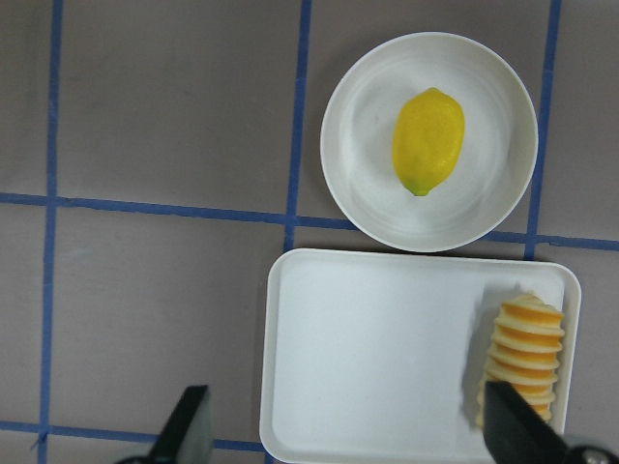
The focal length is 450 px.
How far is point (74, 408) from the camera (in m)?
0.467
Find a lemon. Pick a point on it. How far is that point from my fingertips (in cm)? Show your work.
Where the fingertips would meet: pixel (344, 393), depth: about 16.0 cm
Lemon: pixel (428, 134), depth: about 37.6 cm
Ahead = object depth - fingertip depth = 37.6 - 16.0 = 21.6 cm
Right of the fingertips: about 8.6 cm
Down from the fingertips: about -13.9 cm
Total distance = sqrt(ahead^2 + right^2 + down^2) = sqrt(21.6^2 + 8.6^2 + (-13.9)^2) = 27.1 cm
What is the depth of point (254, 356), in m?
0.459
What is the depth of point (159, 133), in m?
0.440
